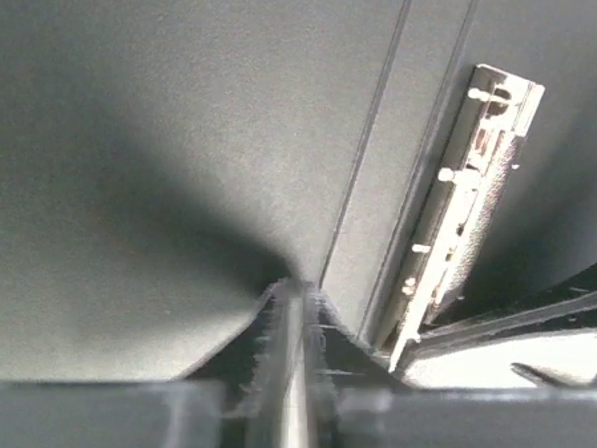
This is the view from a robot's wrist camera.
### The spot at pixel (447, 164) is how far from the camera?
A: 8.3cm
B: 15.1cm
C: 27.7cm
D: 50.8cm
B

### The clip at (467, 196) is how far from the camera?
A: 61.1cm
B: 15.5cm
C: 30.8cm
B

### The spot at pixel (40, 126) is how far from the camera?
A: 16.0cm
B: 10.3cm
B

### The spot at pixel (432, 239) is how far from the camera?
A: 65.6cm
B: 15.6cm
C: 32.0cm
B

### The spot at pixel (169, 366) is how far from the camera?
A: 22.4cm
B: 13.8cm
B

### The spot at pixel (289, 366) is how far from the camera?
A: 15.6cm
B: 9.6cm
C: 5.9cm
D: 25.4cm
B

